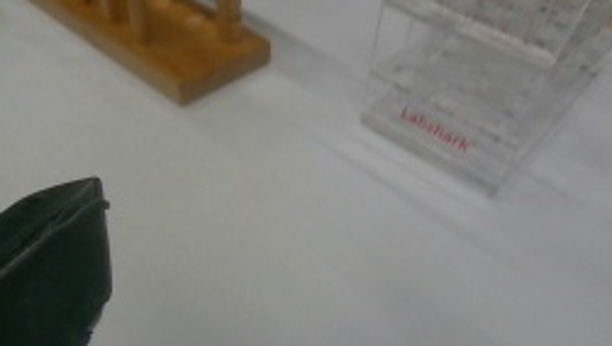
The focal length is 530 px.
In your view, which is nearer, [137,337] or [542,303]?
[137,337]

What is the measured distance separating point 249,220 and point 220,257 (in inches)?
0.89

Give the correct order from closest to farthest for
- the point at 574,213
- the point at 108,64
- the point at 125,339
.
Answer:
the point at 125,339 < the point at 574,213 < the point at 108,64

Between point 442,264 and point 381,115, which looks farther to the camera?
point 381,115

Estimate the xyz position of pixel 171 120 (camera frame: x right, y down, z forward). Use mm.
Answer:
(-68, -27, 270)

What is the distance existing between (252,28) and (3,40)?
14.8 centimetres

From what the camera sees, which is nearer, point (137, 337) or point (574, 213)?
point (137, 337)

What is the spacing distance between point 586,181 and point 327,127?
0.13 metres

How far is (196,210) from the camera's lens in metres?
0.23

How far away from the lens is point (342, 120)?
11.13 inches

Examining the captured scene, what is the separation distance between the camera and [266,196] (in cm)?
23.7

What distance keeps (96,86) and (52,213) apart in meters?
0.23

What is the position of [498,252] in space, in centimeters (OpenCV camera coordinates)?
(8.2, 3.4, 22.5)

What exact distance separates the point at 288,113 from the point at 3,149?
13.7 cm

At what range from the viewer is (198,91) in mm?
281

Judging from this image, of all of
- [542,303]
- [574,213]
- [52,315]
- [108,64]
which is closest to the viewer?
[52,315]

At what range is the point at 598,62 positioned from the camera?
350 millimetres

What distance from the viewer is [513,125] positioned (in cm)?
22.4

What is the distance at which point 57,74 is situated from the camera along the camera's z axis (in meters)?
0.29

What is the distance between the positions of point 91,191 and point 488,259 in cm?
18.1

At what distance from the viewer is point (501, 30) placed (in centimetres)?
22.3

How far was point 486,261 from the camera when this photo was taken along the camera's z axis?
220mm

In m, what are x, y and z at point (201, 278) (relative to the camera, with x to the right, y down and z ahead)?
(-0.040, 0.040, 0.202)
